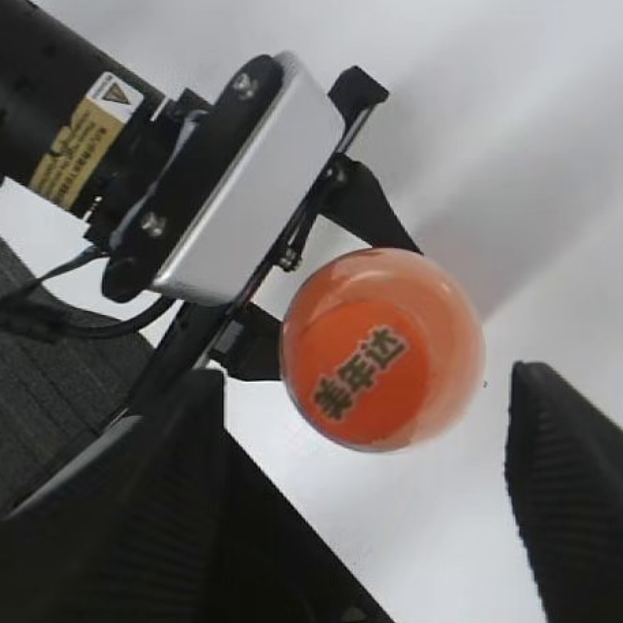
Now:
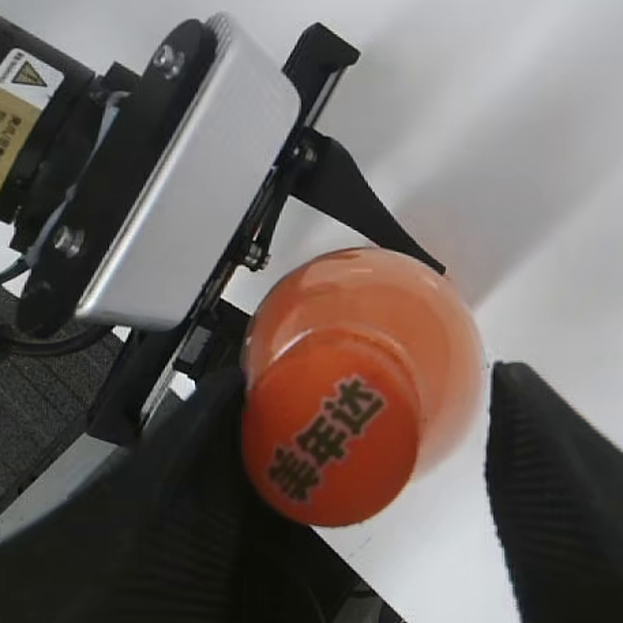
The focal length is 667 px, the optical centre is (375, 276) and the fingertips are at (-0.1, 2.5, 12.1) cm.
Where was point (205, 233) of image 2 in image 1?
[262, 224]
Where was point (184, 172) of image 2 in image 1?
[251, 173]
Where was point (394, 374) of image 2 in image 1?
[415, 328]
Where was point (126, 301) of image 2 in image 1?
[195, 275]
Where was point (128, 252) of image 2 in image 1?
[201, 235]
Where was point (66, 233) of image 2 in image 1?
[152, 218]
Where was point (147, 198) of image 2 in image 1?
[220, 192]
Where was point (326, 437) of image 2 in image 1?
[360, 370]
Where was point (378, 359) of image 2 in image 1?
[403, 316]
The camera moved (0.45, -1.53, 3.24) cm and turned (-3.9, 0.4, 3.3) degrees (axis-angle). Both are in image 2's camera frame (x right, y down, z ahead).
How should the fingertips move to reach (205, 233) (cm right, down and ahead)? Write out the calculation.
Same point in image 1: (262, 224)
Lens distortion: small
With the camera's turn undone = (262, 224) rotated by (3.9, -0.4, -3.3) degrees = (252, 185)
Shift in y = 185 − 233 = -48 px
Pixels from centre = 185 − 276 = -91 px
Depth = (focal length × move down − pixels from centre × move ahead) / shift = (667 × (-1.53) − (-91) × 3.24) / (-48) = (-1020.51 − (-294.84)) / (-48) = -725.67 / (-48) = 15.1 cm
Right of the camera = (x − centre x) × depth / focal length = (205 − 375) × 15.1 / 667 = -3.8 cm
Down from the camera = (y − centre y) × depth / focal length = (233 − 276) × 15.1 / 667 = -1.0 cm
From the fingertips = (right, down, depth) − fingertips = (-3.8, -1.0, 15.1) − (-0.1, 2.5, 12.1) = (-3.7, -3.5, 3.0) cm
Between the fingers? no
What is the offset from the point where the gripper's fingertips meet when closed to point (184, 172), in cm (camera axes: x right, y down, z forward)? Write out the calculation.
Same point in image 1: (251, 173)
Lens distortion: small
With the camera's turn undone = (251, 173) rotated by (3.9, -0.4, -3.3) degrees = (237, 133)
Shift in x = 237 − 184 = 53 px
Pixels from centre = 237 − 375 = -138 px
Depth = (focal length × move right − pixels from centre × move ahead) / shift = (667 × 0.45 − (-138) × 3.24) / 53 = (300.15 − (-447.12)) / 53 = 747.27 / 53 = 14.1 cm
Right of the camera = (x − centre x) × depth / focal length = (184 − 375) × 14.1 / 667 = -4.0 cm
Down from the camera = (y − centre y) × depth / focal length = (172 − 276) × 14.1 / 667 = -2.2 cm
From the fingertips = (right, down, depth) − fingertips = (-4.0, -2.2, 14.1) − (-0.1, 2.5, 12.1) = (-3.9, -4.7, 2.0) cm
Between the fingers? no
